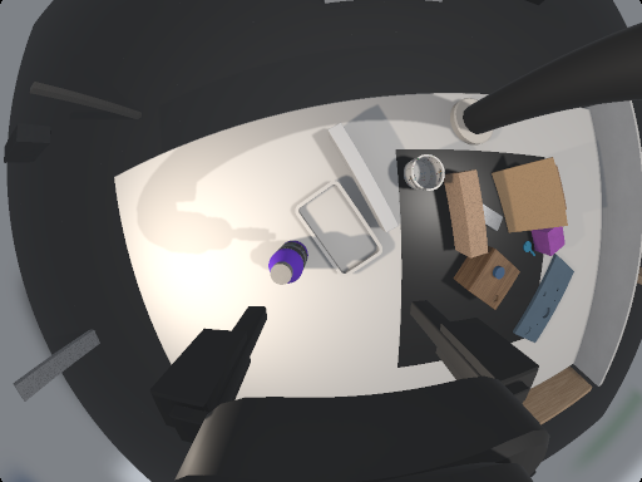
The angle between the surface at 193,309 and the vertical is 90 deg.
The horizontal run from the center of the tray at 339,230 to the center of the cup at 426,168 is 17 cm.
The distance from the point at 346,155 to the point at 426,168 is 15 cm.
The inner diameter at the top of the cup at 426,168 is 5 cm.
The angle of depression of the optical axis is 78 deg.
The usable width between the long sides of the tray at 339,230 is 8 cm.
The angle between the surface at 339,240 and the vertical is 90 deg.
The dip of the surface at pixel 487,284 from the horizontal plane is 0 deg.
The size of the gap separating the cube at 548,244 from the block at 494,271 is 10 cm.
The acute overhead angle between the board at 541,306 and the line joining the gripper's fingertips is 64 deg.
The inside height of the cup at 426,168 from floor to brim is 5 cm.
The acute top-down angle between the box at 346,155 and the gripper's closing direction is 61 deg.
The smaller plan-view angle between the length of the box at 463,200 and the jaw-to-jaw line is 76 deg.
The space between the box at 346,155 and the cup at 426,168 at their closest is 5 cm.
